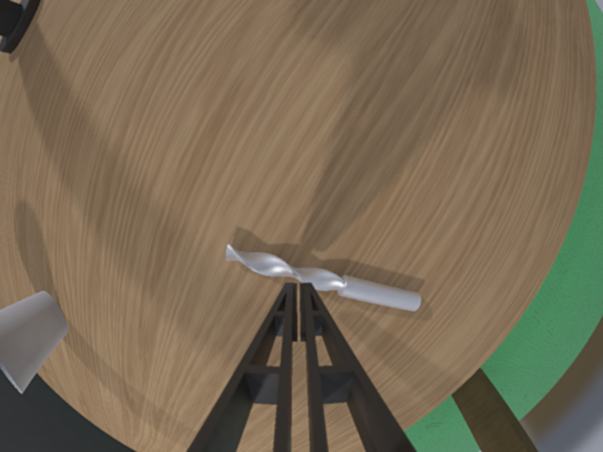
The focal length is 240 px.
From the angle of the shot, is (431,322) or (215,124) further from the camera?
(431,322)

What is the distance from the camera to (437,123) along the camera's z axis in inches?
4.17

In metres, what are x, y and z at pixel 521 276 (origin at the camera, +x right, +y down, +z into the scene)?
(0.180, 0.041, 0.130)

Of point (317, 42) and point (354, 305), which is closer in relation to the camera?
point (317, 42)

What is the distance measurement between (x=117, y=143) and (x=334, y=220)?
0.139 meters

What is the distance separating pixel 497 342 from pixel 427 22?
0.863ft

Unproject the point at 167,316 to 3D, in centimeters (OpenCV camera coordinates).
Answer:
(-9.3, 6.3, 13.7)

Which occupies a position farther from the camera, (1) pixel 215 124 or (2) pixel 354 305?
(2) pixel 354 305

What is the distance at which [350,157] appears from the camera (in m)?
0.112

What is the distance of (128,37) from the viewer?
3.50 inches

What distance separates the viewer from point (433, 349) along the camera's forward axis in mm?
145

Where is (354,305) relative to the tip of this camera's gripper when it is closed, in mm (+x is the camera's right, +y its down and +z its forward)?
(33, 18, 22)

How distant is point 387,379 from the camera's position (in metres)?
0.152

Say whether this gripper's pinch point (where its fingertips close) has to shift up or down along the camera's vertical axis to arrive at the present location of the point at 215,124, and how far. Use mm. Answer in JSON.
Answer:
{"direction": "up", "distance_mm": 81}

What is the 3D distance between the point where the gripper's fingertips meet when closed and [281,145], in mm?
69

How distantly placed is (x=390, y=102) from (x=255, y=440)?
327mm

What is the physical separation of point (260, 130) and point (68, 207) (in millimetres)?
163

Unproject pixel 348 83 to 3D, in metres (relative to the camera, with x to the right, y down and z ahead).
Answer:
(0.023, -0.072, 0.102)

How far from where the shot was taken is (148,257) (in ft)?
0.414

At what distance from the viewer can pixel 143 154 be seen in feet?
0.362

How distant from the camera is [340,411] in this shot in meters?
0.163

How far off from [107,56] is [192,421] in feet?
1.119

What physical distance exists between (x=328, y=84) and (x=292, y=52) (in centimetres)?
2.6

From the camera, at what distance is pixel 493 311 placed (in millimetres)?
138

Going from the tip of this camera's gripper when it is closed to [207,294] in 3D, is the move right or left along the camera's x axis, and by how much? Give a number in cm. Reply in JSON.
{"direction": "left", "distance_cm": 5.5}
